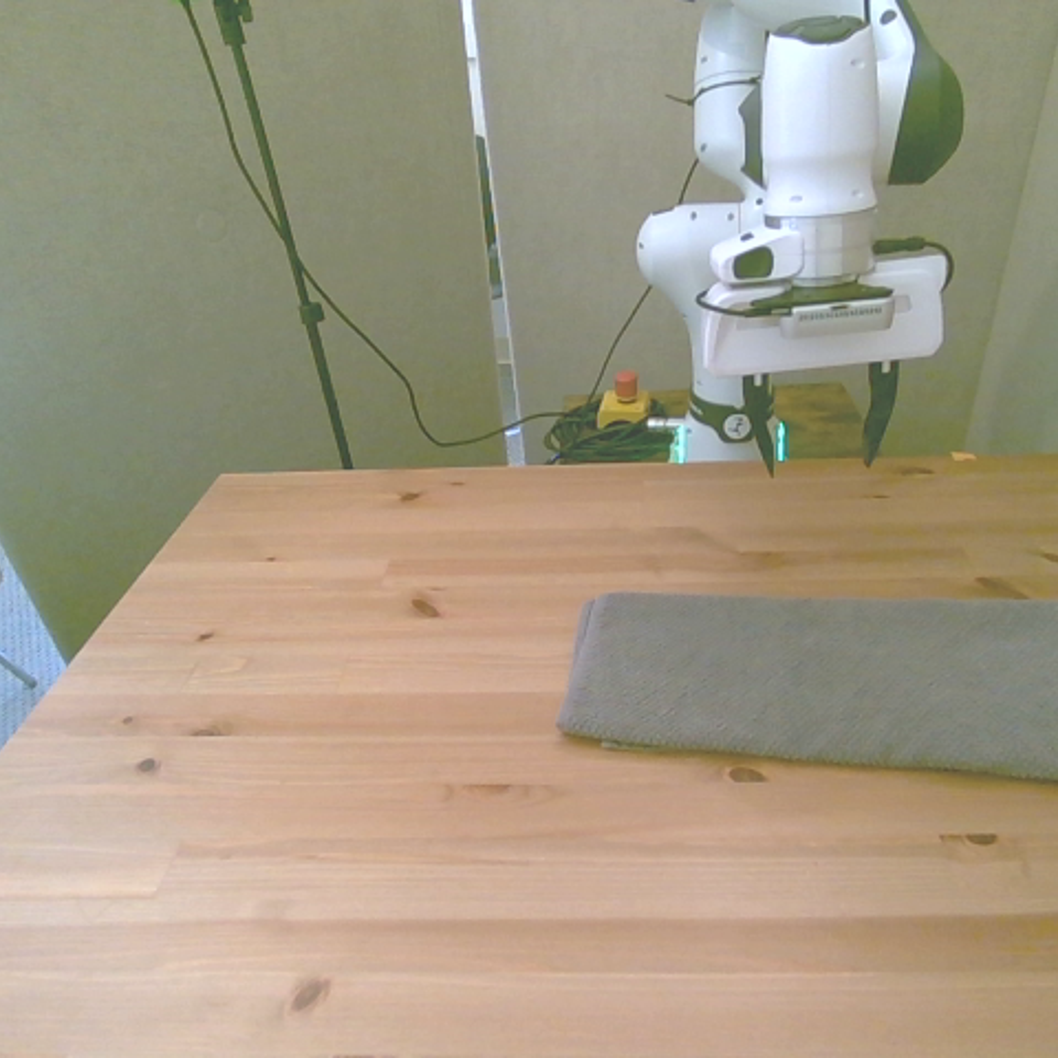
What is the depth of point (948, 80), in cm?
68.8
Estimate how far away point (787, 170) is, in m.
0.643
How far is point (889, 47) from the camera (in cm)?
73.2
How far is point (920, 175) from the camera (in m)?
0.720
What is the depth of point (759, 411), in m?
0.750
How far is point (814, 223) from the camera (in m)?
0.649
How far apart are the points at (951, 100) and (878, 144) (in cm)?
10.5
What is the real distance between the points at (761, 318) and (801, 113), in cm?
15.4
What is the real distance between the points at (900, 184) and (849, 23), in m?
0.157
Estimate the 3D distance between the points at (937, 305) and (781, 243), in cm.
14.4
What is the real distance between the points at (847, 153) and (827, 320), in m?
0.130
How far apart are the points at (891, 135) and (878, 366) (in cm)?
18.1
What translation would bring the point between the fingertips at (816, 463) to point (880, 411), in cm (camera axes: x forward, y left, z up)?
-3.5, -4.7, 4.3
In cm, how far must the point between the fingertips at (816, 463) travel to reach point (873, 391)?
8.2
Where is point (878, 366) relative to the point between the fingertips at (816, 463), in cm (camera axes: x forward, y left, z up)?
-5.3, -3.9, 7.8
